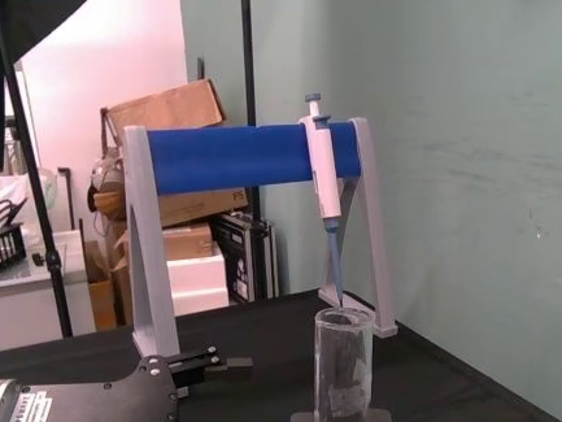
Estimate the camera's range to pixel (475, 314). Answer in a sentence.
Pixel (475, 314) sits 94.2 cm from the camera.

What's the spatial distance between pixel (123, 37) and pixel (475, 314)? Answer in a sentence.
Going straight from pixel (123, 37) to pixel (475, 314) covers 217.4 cm.

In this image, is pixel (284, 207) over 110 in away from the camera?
No

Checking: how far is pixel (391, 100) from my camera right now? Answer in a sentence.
Pixel (391, 100) lies at roughly 110.6 cm from the camera.

